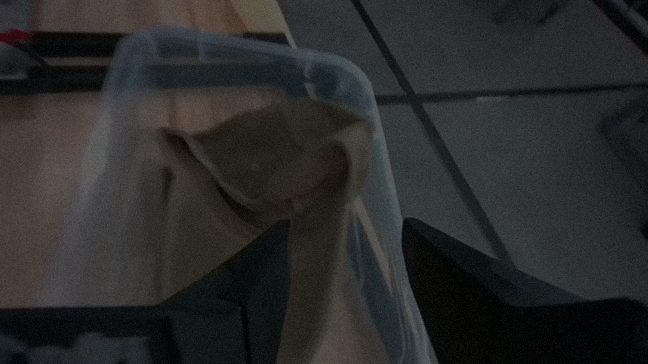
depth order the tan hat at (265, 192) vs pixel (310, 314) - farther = The tan hat at (265, 192)
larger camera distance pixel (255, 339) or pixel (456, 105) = Pixel (456, 105)
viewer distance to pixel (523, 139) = 210.5 cm
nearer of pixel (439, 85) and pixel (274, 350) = Pixel (274, 350)
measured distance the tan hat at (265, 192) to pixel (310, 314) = 10.3 cm
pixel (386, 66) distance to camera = 207.9 cm
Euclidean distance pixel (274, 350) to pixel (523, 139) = 242.8 cm
